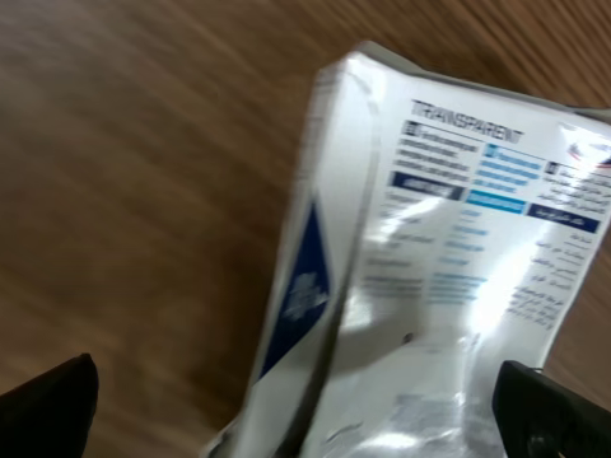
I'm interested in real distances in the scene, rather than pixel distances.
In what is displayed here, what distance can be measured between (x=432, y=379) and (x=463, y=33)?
0.096 metres

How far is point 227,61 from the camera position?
0.331ft

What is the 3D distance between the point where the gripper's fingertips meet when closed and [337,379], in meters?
0.015

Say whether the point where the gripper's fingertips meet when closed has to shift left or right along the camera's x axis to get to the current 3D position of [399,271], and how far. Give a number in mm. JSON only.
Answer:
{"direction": "right", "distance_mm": 25}

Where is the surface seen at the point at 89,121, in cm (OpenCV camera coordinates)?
(-5.1, -2.5, 9.6)

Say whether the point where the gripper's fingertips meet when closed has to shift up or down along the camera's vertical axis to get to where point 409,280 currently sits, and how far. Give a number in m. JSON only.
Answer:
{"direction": "up", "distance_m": 0.022}

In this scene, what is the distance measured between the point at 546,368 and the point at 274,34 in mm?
148

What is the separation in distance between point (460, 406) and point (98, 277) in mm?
107

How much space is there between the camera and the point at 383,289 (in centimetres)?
10.1

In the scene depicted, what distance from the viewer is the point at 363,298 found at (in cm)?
10.0

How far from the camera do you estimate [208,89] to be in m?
0.101

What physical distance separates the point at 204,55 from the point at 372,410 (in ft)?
0.334

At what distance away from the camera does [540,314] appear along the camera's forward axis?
0.373 feet

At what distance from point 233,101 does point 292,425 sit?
84 mm

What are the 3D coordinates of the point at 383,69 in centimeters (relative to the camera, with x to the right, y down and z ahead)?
(1.6, -3.3, 8.5)

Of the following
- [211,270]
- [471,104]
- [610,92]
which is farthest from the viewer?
[610,92]

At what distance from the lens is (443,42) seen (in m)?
0.114

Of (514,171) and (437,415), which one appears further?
(437,415)

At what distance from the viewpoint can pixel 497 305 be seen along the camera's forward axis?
114 mm

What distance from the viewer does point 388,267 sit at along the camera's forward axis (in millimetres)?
99

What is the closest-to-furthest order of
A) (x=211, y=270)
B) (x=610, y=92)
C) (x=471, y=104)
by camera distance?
(x=471, y=104) → (x=211, y=270) → (x=610, y=92)

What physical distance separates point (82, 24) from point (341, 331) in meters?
0.093

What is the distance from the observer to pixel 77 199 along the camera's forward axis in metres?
0.099

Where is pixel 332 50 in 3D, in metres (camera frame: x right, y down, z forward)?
(0.007, -0.046, 0.107)

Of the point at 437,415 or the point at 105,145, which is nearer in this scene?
the point at 105,145

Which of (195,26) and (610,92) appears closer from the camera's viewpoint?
(195,26)

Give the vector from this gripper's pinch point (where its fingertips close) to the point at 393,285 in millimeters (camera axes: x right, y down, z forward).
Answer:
(24, -21, 7)
